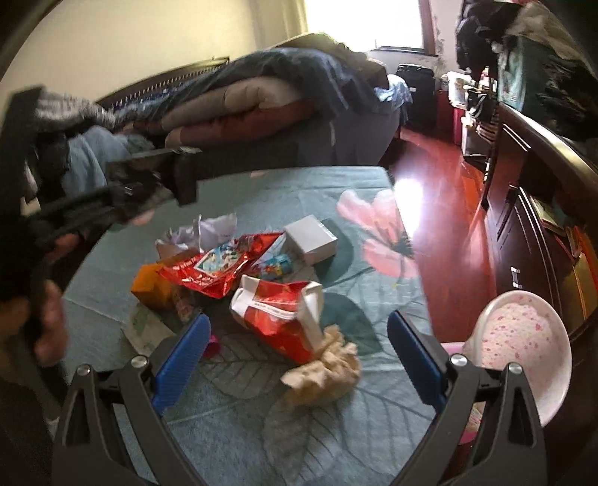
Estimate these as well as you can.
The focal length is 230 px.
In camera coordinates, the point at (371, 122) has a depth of 0.883 m.
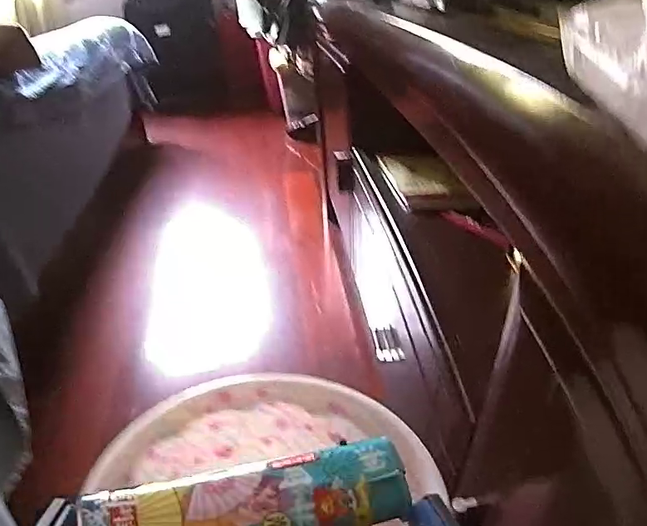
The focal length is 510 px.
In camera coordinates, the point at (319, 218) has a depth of 1.490 m.
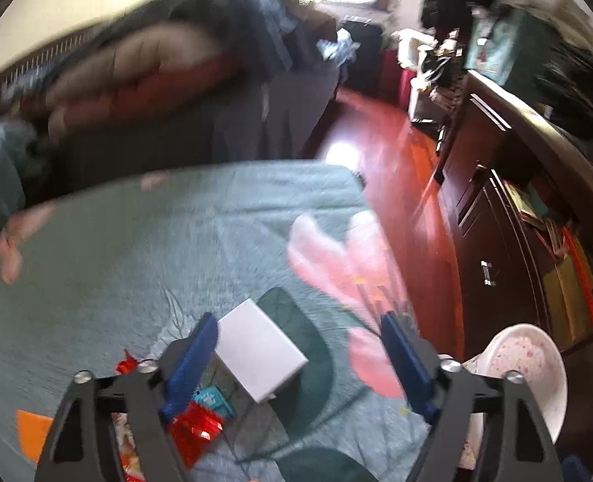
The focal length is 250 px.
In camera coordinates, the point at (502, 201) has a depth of 0.545 m.
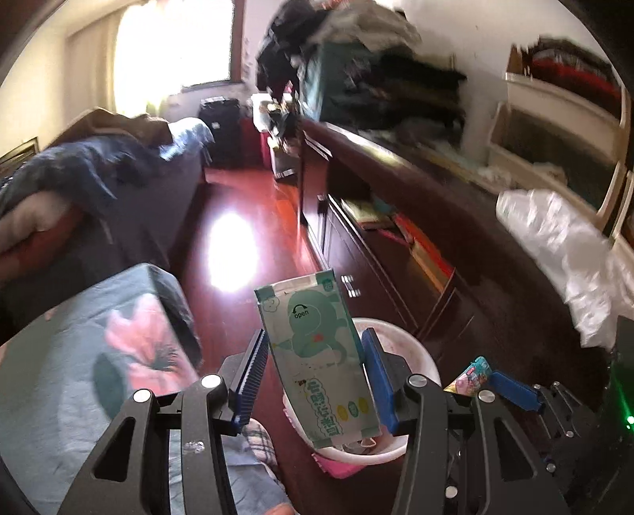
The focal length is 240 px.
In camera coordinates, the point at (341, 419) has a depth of 0.105 m.
